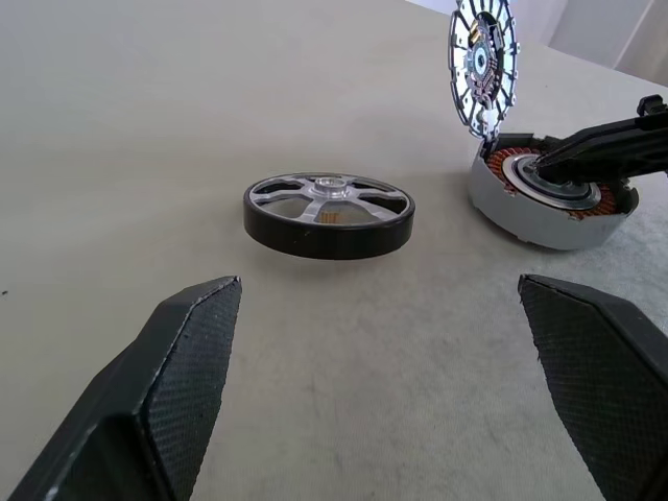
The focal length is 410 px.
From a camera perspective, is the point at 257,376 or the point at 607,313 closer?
the point at 607,313

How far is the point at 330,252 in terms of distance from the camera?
17.0 centimetres

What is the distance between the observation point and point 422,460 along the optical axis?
0.448ft

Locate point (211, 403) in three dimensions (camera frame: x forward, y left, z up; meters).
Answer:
(0.082, 0.024, -0.030)

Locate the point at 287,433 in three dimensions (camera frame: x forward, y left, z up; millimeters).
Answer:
(137, 15, -60)

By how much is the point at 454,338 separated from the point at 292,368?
0.071 m

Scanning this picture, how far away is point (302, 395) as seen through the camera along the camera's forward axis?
148 mm

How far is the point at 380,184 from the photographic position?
0.739 ft

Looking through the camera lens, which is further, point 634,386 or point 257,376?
point 257,376

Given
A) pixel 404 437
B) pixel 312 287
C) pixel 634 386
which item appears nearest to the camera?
pixel 634 386

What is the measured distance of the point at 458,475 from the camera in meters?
0.134

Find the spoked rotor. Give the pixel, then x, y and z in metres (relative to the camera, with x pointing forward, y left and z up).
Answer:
(329, 215), at (0.193, 0.002, 0.018)

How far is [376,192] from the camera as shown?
0.216m

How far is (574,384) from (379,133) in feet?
0.859

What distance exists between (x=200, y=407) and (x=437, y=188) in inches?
8.90

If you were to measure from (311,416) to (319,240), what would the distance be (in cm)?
6.7

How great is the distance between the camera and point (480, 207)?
9.68 inches

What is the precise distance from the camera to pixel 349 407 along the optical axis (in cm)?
14.8
